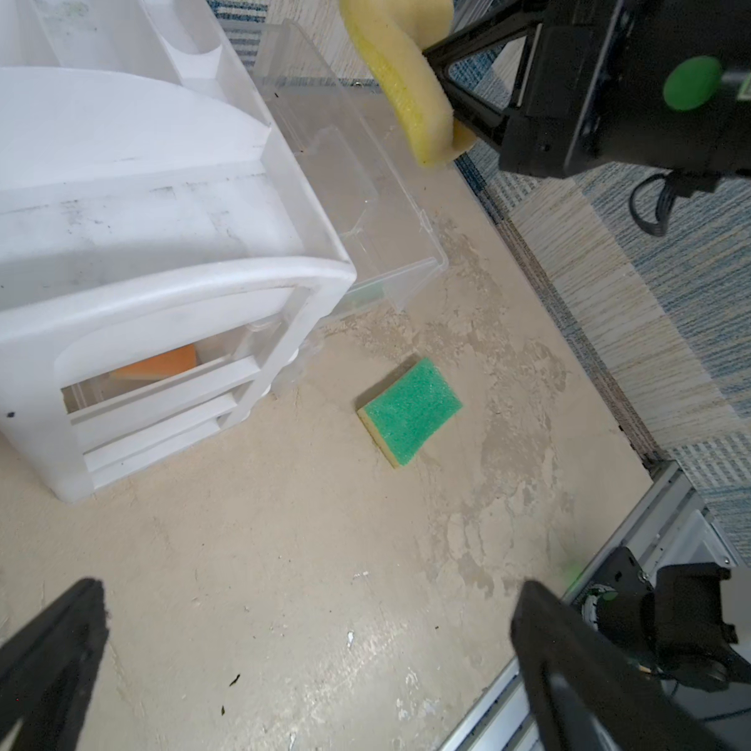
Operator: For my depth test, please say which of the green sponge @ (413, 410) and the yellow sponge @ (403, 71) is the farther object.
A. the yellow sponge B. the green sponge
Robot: B.
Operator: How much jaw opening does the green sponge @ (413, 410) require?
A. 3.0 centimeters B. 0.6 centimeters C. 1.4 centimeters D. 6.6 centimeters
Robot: D.
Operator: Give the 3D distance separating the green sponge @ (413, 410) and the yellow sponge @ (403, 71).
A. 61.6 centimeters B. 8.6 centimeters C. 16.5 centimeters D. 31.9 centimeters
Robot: D.
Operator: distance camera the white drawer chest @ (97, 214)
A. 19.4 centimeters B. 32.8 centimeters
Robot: A.
